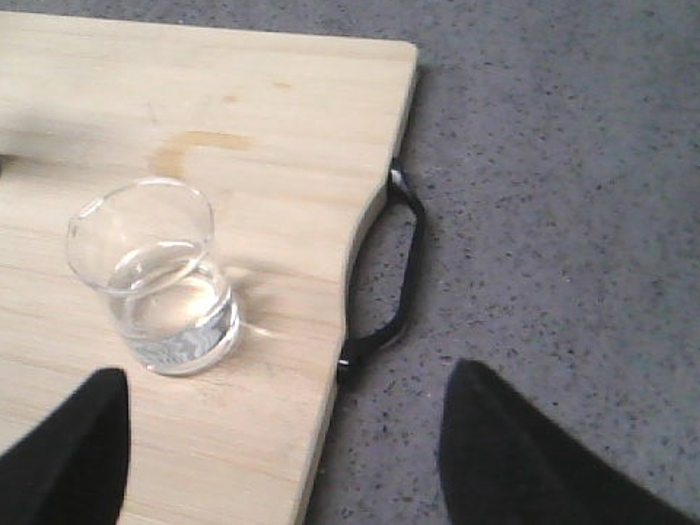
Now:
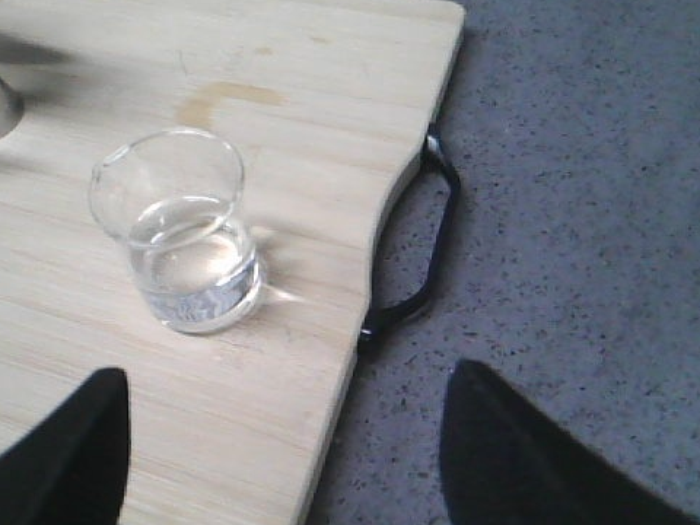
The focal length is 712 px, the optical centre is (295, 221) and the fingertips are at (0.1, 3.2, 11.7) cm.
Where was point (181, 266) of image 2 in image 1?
[160, 310]
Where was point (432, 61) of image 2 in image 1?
[390, 99]
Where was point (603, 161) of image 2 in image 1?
[559, 182]
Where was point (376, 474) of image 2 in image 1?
[363, 502]
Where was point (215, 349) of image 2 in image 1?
[197, 389]
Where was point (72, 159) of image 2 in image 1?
[49, 215]
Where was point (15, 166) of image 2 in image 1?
out of view
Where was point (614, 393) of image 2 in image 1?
[586, 405]
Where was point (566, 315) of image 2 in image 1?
[535, 333]
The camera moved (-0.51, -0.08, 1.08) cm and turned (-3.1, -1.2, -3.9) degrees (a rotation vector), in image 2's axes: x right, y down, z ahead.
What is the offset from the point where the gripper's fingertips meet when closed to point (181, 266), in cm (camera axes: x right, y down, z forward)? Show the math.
Same point in image 1: (160, 310)
Lens distortion: small
Without the rotation = (160, 310) rotated by (3.1, 1.2, 3.9) degrees = (172, 262)
Parallax in x = 172 - 181 = -9 px, too small to triangulate
Depth ~ 23.6 cm
Right of the camera = (x - centre x) * depth / focal length = (181 - 295) * 23.6 / 712 = -3.8 cm
Down from the camera = (y - centre y) * depth / focal length = (266 - 221) * 23.6 / 712 = 1.5 cm
From the fingertips = (right, down, depth) - fingertips = (-3.8, 1.5, 23.6) - (0.1, 3.2, 11.7) = (-3.9, -1.7, 11.9) cm
Between the fingers? no
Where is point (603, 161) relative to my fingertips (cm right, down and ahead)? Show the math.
Same point in image 1: (559, 182)
Lens distortion: small
Without the rotation = (559, 182) rotated by (3.1, 1.2, 3.9) degrees = (581, 162)
Parallax in x = 581 - 603 = -22 px
Pixels from centre = 581 - 295 = 286 px
Depth = (focal length * move right - pixels from centre * move ahead) / parallax = (712 * (-0.51) - 286 * 1.08) / (-22) = (-363.12 - 308.88) / (-22) = -672 / (-22) = 30.5 cm
Right of the camera = (x - centre x) * depth / focal length = (603 - 295) * 30.5 / 712 = 13.2 cm
Down from the camera = (y - centre y) * depth / focal length = (161 - 221) * 30.5 / 712 = -2.6 cm
From the fingertips = (right, down, depth) - fingertips = (13.2, -2.6, 30.5) - (0.1, 3.2, 11.7) = (13.1, -5.8, 18.8) cm
Between the fingers? no
